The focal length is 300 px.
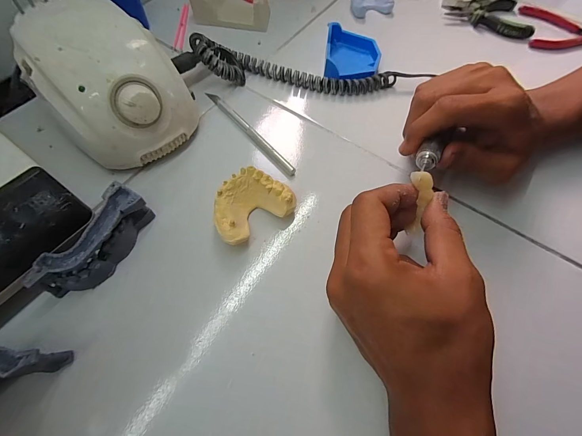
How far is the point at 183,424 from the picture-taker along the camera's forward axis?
0.981 feet

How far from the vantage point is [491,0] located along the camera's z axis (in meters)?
0.409

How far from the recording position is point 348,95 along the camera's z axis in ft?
1.084

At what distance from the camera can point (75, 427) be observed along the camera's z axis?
226 mm

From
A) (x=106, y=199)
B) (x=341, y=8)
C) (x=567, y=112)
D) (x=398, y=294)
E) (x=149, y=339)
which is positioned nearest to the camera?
(x=398, y=294)

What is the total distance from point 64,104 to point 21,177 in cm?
7.3

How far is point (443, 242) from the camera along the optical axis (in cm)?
18.3

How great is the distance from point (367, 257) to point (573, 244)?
0.758 feet

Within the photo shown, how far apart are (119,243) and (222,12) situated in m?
0.313

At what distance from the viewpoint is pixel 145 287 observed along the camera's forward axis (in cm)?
37.5

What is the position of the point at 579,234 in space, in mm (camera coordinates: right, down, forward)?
(260, 15, 266)

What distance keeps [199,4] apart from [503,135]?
0.356m

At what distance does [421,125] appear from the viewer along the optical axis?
228mm

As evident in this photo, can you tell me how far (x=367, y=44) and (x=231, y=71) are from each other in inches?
6.69

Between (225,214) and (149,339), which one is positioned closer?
(225,214)

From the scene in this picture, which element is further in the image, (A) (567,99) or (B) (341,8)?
(B) (341,8)

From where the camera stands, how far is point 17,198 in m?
0.182

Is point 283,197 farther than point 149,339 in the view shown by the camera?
No

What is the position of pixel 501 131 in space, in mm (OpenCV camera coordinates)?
(162, -66, 227)

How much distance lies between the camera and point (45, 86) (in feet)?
0.728

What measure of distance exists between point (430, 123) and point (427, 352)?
161mm

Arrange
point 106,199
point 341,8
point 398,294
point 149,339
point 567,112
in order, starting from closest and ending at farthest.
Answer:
point 398,294 → point 106,199 → point 567,112 → point 149,339 → point 341,8

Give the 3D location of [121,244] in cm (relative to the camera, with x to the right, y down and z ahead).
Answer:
(-13.1, 2.0, 22.8)
